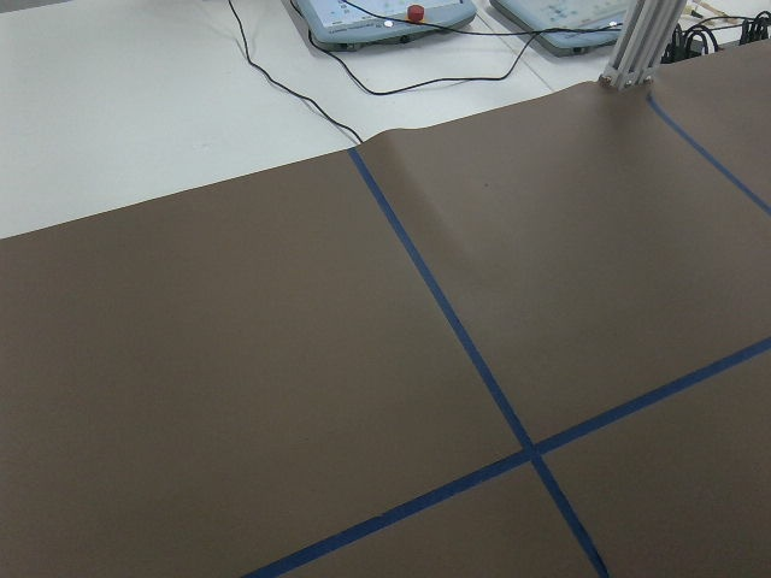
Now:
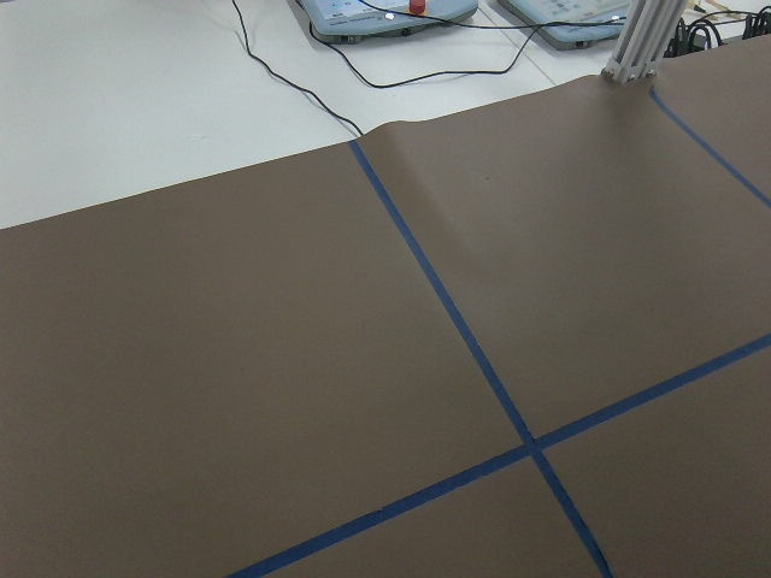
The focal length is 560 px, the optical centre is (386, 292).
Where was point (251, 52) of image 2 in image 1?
[251, 60]
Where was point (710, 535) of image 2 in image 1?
[709, 540]
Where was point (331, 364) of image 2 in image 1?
[331, 371]
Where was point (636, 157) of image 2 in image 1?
[634, 162]
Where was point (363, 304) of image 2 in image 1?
[362, 310]
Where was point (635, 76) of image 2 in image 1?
[632, 82]
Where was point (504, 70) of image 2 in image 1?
[502, 77]
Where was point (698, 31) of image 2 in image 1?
[694, 37]
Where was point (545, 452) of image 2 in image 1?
[544, 457]
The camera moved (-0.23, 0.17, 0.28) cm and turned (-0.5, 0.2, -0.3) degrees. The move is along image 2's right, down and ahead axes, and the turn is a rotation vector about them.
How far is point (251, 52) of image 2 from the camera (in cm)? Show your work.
Match in image 1: (251, 60)
Lens distortion: small
Without the rotation = (251, 60) rotated by (0.5, -0.2, 0.3) degrees = (250, 53)
Parallax in x = 250 - 251 = -1 px, too small to triangulate
Depth by eye ≈ 93.1 cm
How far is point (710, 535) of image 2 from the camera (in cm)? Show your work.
Match in image 1: (709, 540)
Lens distortion: small
Without the rotation = (709, 540) rotated by (0.5, -0.2, 0.3) degrees = (704, 535)
Parallax in x = 704 - 710 = -6 px, too small to triangulate
Depth by eye ≈ 41.9 cm
